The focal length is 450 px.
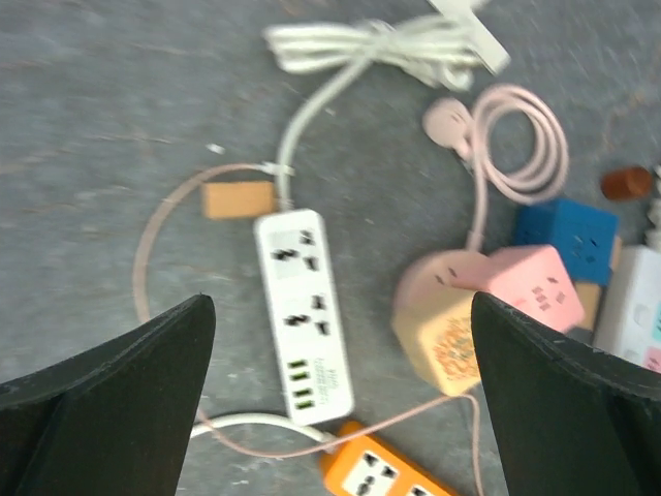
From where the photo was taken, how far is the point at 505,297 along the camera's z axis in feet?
0.981

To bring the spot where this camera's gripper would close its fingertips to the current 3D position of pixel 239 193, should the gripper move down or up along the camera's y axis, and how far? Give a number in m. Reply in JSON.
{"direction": "up", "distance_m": 0.059}

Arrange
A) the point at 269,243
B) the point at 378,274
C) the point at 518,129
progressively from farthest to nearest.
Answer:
1. the point at 518,129
2. the point at 378,274
3. the point at 269,243

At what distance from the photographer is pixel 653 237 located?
408mm

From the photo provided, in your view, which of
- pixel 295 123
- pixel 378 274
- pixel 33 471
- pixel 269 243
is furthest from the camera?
pixel 378 274

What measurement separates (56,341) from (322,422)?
21.0 cm

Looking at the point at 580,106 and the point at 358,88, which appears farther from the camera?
the point at 580,106

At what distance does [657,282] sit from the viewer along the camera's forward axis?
15.31 inches

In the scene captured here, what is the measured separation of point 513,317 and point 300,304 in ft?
0.751

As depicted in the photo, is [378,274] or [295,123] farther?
[378,274]

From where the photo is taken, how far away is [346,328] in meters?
0.369

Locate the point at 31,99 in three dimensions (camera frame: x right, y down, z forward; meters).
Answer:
(-0.219, -0.109, 0.334)

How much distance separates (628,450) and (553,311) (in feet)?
0.867

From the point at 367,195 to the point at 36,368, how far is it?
281 mm

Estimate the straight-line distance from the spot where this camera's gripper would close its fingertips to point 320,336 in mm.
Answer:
193

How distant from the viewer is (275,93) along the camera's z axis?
365 millimetres

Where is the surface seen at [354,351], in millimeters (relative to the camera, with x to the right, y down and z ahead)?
(20, 86, 370)

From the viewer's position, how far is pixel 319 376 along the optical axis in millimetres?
334

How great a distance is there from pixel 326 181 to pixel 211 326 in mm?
238

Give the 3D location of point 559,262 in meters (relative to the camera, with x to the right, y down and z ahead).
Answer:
(0.161, 0.011, 0.308)

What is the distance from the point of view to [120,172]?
1.125 feet

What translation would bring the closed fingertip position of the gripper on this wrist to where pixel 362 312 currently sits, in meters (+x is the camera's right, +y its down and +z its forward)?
(0.023, 0.035, 0.223)

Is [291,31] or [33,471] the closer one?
[33,471]

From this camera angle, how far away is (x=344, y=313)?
0.370m

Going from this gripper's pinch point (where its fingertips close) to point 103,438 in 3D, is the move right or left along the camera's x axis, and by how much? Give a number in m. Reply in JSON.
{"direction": "left", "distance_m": 0.045}

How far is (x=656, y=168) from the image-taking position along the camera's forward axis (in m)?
0.423

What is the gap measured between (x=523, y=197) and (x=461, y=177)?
0.187 ft
